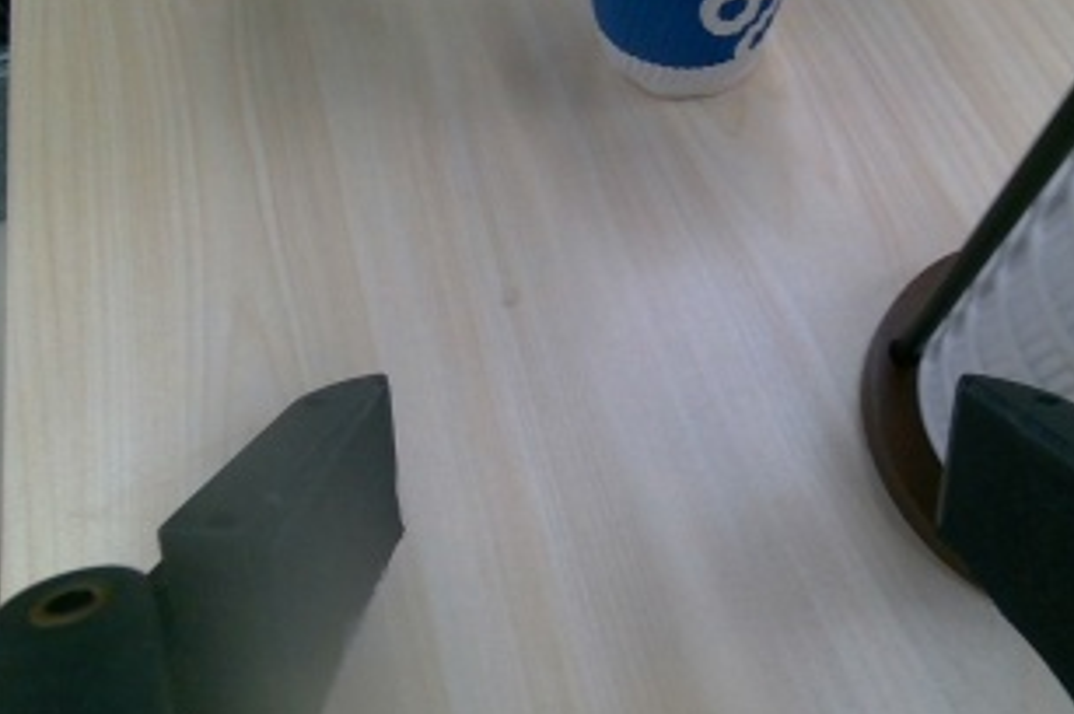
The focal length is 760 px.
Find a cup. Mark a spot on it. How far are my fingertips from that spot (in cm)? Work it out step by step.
Where the fingertips would meet: pixel (663, 428), depth ≈ 11.2 cm
Cup: pixel (683, 1), depth ≈ 21.7 cm
Forward = object depth − fingertip depth = 21.7 − 11.2 = 10.5 cm
Right of the fingertips ≈ 1.5 cm
Down from the fingertips ≈ -11.5 cm
Distance = √(forward² + right² + down²) = √(10.5² + 1.5² + (-11.5)²) = 15.6 cm
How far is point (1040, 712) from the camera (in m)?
0.178
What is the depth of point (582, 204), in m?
0.240
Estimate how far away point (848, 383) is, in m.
0.213
